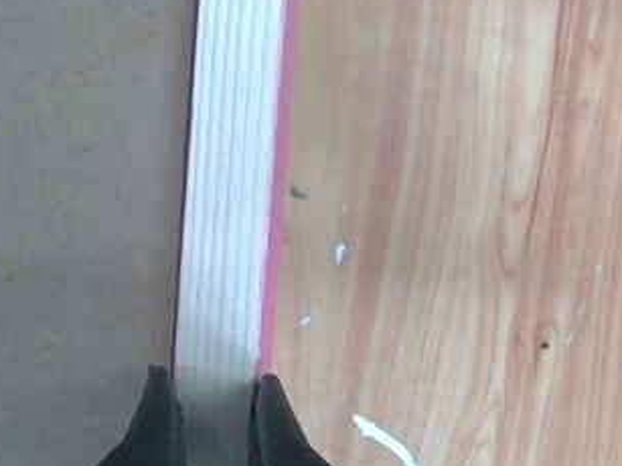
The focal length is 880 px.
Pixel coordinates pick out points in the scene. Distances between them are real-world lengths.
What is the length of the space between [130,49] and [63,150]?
0.021 m

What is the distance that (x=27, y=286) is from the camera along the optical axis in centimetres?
15.4

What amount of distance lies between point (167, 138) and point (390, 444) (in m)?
0.200

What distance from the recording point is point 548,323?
32.6 centimetres

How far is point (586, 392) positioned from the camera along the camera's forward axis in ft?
1.088

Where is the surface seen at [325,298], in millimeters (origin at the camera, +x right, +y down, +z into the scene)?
(4, 23, 305)

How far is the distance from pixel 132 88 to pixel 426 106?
18.0 cm

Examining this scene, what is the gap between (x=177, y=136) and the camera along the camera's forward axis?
0.144m

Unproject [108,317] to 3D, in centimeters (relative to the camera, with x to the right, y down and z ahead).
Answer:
(-3.7, 1.5, 15.4)

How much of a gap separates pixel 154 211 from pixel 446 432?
0.664 feet

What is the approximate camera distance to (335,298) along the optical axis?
0.306 meters

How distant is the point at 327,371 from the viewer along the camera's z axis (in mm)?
307

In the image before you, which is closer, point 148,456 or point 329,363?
point 148,456

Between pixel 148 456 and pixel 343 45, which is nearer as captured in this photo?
pixel 148 456

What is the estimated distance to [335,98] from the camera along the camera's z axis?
0.302 metres

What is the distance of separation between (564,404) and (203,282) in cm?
23.1

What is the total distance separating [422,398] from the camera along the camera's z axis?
316 mm

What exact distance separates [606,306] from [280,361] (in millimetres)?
124

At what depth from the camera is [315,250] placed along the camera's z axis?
0.994 ft

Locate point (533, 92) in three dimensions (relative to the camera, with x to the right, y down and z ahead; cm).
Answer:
(7.7, -4.9, 31.9)
